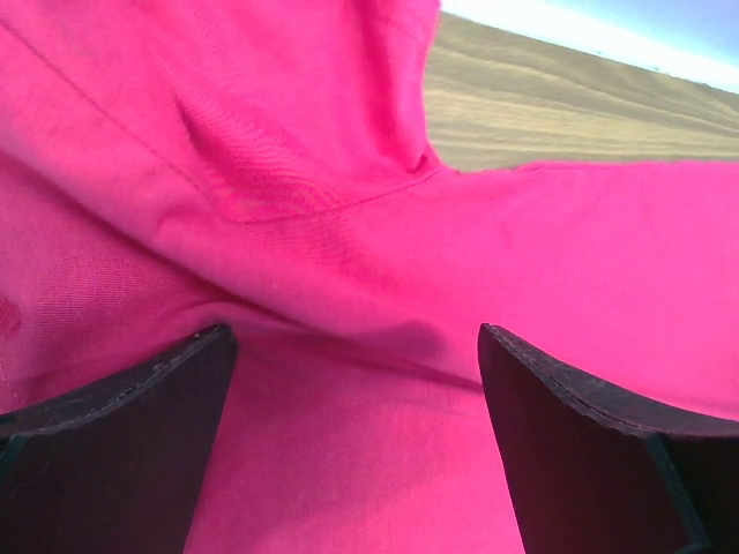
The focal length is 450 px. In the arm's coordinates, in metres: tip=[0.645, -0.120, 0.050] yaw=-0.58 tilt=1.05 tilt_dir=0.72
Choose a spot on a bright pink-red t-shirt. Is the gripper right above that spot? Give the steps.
Bright pink-red t-shirt: pixel (346, 231)
Going straight down, the gripper lands at: (344, 332)
Gap right in the image ≈ 0.001 m
Gap up in the image ≈ 0.037 m
Image right, in the arm's axes = (cos(yaw), sin(yaw)) = (cos(-0.58), sin(-0.58)) = (0.836, -0.548)
Image up, in the arm's axes = (-sin(yaw), cos(yaw)) = (0.548, 0.836)
Move = gap right × image right + gap up × image up = 0.001 × (0.836, -0.548) + 0.037 × (0.548, 0.836) = (0.021, 0.030) m
Goal = tip + move = (0.645, -0.120) + (0.021, 0.030) = (0.666, -0.090) m
Distance to move = √(0.021² + 0.030²) = 0.037 m
Lined up (within 0.02 m)? 0.037 ≥ 0.02, so no
